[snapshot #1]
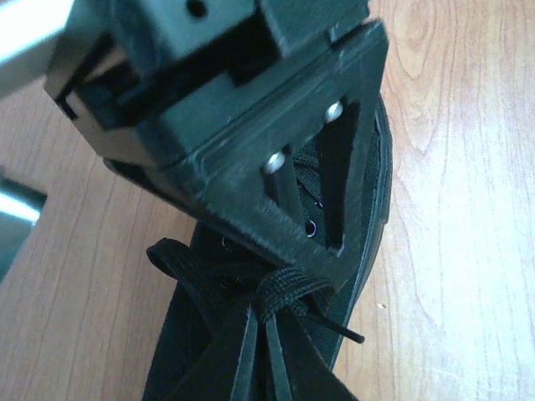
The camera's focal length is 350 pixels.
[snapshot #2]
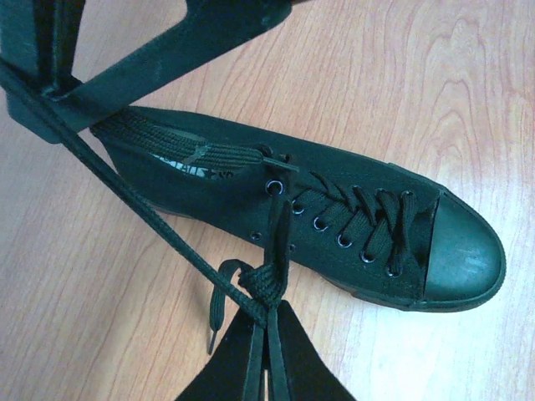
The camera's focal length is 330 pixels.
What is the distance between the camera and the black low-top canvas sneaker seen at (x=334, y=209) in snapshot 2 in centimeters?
Roughly 18 centimetres from the viewpoint.
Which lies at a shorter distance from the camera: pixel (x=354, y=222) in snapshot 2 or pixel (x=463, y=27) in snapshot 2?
Going with pixel (x=354, y=222) in snapshot 2.
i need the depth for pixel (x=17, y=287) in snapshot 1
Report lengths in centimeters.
Somewhere near 19 centimetres.
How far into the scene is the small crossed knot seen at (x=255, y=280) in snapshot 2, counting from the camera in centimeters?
Roughly 8 centimetres from the viewpoint.
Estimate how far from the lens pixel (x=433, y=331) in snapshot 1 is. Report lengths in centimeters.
18 centimetres.
